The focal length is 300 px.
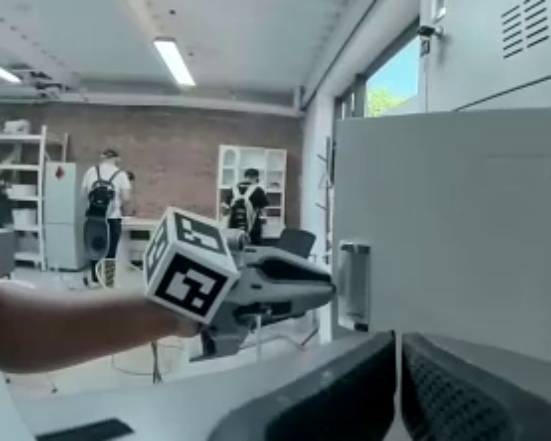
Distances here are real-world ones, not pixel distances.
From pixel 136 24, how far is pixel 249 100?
216.1 cm

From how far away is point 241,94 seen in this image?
457.0cm

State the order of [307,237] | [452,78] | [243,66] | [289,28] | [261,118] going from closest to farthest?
[452,78]
[307,237]
[289,28]
[243,66]
[261,118]

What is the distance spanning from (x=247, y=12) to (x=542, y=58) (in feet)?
10.28

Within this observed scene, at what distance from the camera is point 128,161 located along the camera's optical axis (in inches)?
192.69

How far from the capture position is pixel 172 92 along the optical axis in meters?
4.62

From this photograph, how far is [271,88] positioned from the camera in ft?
14.81

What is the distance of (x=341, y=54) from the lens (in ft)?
9.10

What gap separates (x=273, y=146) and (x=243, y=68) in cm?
125.2

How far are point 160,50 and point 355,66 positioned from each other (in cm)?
204.5

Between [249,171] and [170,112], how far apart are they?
5.168ft

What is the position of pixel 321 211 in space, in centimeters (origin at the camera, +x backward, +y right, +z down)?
(-405.6, 60.0, -11.5)

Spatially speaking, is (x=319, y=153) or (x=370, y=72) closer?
(x=370, y=72)

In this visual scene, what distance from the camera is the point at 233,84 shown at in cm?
449.7

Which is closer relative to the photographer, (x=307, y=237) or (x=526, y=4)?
(x=526, y=4)

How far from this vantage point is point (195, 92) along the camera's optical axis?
464.0 cm

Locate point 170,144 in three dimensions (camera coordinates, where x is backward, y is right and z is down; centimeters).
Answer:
(-481.1, -167.4, -113.7)

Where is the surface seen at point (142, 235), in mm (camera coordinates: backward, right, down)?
(-4903, -2071, 250)

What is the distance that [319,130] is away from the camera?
13.203ft

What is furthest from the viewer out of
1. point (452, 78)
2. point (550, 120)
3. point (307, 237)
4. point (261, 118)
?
point (261, 118)

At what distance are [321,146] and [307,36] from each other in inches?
59.34

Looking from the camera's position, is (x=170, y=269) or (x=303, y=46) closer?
(x=170, y=269)

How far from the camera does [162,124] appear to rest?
477.3cm
